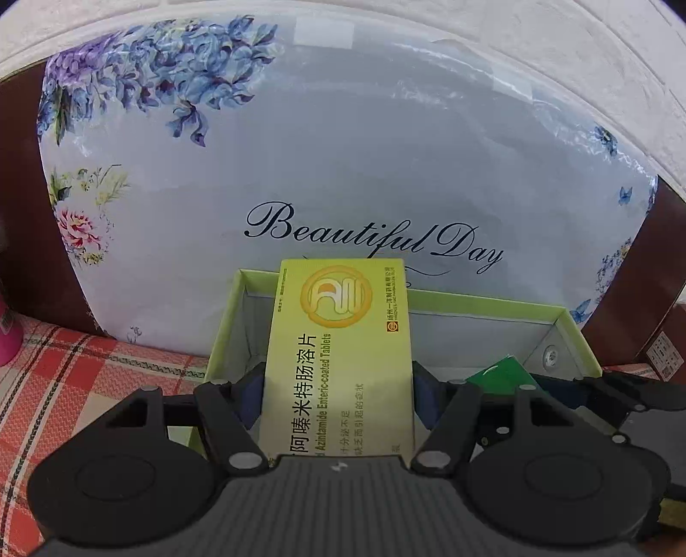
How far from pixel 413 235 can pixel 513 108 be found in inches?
4.01

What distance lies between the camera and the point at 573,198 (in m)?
0.173

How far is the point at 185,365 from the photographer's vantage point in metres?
0.243

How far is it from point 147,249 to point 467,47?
0.239 metres

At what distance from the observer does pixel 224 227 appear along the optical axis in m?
0.182

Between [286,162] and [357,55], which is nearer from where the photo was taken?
[357,55]

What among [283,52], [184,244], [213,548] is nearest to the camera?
[213,548]

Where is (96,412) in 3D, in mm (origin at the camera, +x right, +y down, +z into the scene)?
(-192, 97, 185)

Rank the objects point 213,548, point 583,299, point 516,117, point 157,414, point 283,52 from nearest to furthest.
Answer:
point 213,548 → point 157,414 → point 283,52 → point 516,117 → point 583,299

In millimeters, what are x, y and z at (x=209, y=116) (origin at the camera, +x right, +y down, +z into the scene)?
(-68, -91, 139)

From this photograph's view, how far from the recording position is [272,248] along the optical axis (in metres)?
0.195

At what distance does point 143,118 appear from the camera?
0.133 metres

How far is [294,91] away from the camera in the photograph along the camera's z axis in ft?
0.446

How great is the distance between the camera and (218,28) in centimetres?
11.2

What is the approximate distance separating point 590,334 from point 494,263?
195 millimetres

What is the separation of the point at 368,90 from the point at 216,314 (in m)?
0.186

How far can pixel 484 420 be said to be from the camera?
8.6 centimetres

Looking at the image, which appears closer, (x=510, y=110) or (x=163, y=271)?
(x=510, y=110)

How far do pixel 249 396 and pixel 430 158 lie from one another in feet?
0.489

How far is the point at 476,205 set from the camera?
17.9 centimetres

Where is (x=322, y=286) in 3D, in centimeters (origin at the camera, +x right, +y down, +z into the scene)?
(-0.7, -0.2, 14.5)

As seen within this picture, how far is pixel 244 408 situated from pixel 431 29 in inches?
8.27
